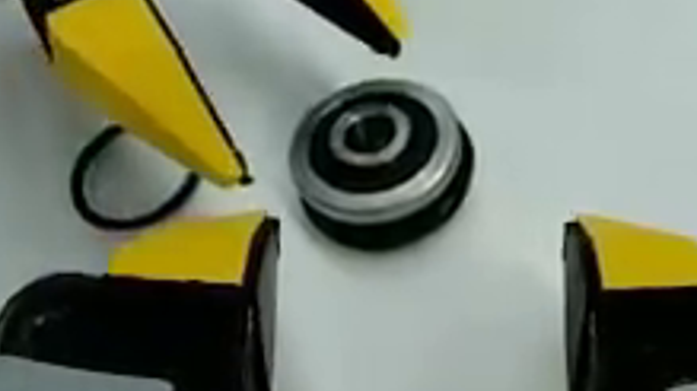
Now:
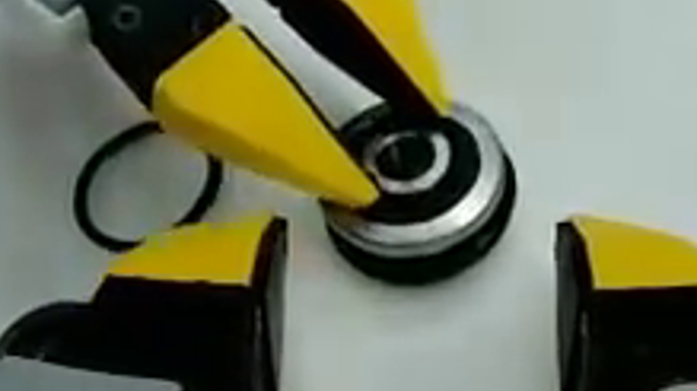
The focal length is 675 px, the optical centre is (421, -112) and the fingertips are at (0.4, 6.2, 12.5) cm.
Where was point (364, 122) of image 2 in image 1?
[334, 103]
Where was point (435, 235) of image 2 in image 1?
[396, 202]
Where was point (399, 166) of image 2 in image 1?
[364, 141]
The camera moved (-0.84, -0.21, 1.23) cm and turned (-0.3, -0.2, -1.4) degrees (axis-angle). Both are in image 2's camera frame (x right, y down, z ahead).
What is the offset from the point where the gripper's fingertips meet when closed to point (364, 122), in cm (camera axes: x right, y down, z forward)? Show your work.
Same point in image 1: (334, 103)
Lens distortion: small
With the camera's turn undone = (334, 103) rotated by (0.3, 0.2, 1.4) degrees = (331, 97)
Shift in x = 331 - 364 = -33 px
Pixels from centre = 331 - 421 = -90 px
Depth = (focal length * move right - pixels from centre * move ahead) / shift = (675 * (-0.84) - (-90) * 1.23) / (-33) = (-567 - (-110.7)) / (-33) = -456.3 / (-33) = 13.8 cm
Right of the camera ~ -1.2 cm
Down from the camera ~ 5.0 cm
Offset = (right, down, depth) - fingertips = (-1.2, 5.0, 13.8) - (0.4, 6.2, 12.5) = (-1.6, -1.2, 1.3) cm
Between the fingers? maybe
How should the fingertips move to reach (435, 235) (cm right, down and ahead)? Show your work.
Same point in image 1: (396, 202)
Lens distortion: too large to triangulate
Depth ~ 12.0 cm
Right of the camera ~ 0.3 cm
Down from the camera ~ 6.8 cm
Offset = (right, down, depth) - fingertips = (0.3, 6.8, 12.0) - (0.4, 6.2, 12.5) = (-0.1, 0.6, -0.5) cm
Between the fingers? yes
